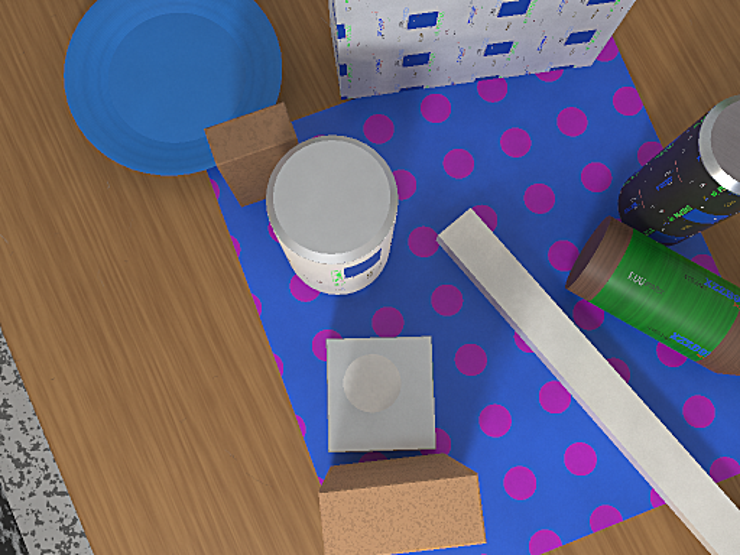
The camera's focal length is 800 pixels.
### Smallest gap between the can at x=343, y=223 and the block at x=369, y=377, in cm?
3.0 cm

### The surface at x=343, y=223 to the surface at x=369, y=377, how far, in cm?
9.3 cm

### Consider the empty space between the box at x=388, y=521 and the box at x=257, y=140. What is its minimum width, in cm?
17.4 cm

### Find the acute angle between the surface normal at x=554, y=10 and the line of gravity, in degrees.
90 degrees

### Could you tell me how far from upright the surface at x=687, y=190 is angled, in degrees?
0 degrees

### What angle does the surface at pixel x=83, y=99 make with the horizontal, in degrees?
26 degrees

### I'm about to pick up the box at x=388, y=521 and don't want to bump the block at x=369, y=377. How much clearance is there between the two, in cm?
0.5 cm

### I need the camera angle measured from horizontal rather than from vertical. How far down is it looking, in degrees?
81 degrees

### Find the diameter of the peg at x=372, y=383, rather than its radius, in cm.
3.1 cm

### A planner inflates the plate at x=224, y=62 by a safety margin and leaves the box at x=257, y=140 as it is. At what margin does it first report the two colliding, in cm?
0.6 cm

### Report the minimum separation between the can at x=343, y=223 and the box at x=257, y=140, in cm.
1.2 cm

